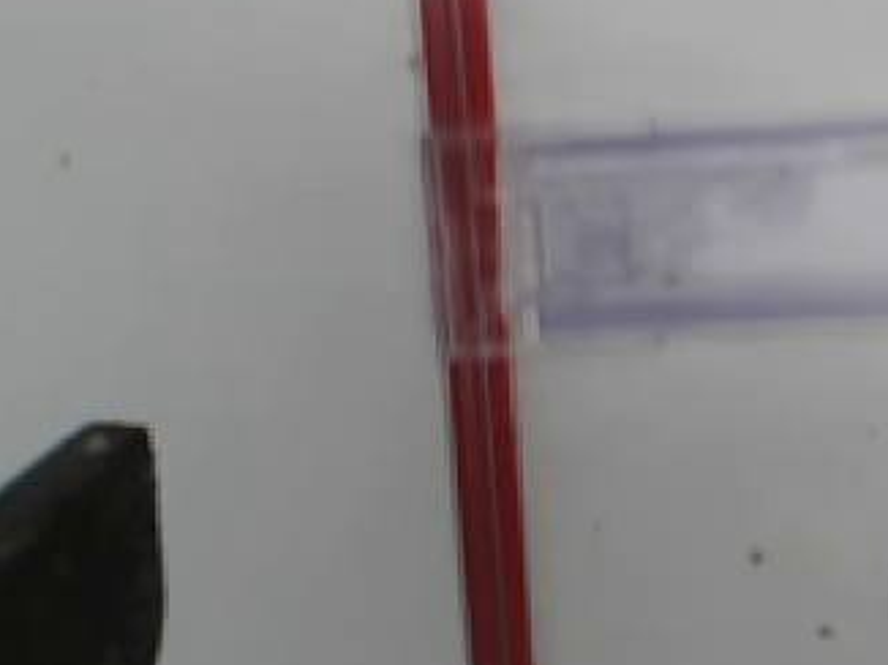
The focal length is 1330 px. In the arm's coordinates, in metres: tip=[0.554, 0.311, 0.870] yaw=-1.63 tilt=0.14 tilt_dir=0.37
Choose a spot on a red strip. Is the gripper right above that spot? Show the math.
Red strip: pixel (491, 399)
Where the gripper would land: (557, 232)
Error right in the picture ~ -0.011 m
Error up in the picture ~ -0.030 m
Picture right, in the arm's axes = (cos(yaw), sin(yaw)) = (cos(-1.63), sin(-1.63)) = (-0.059, -0.998)
Picture up, in the arm's axes = (-sin(yaw), cos(yaw)) = (0.998, -0.059)
Move = error right * picture right + error up * picture up = -0.011 * (-0.059, -0.998) + (-0.030) * (0.998, -0.059) = (-0.029, 0.013) m
Target = tip + move = (0.554, 0.311) + (-0.029, 0.013) = (0.525, 0.324) m
Length of the move = sqrt((-0.029)**2 + 0.013**2) = 0.032 m
Lined up (within 0.02 m)? 0.032 >= 0.02, so no
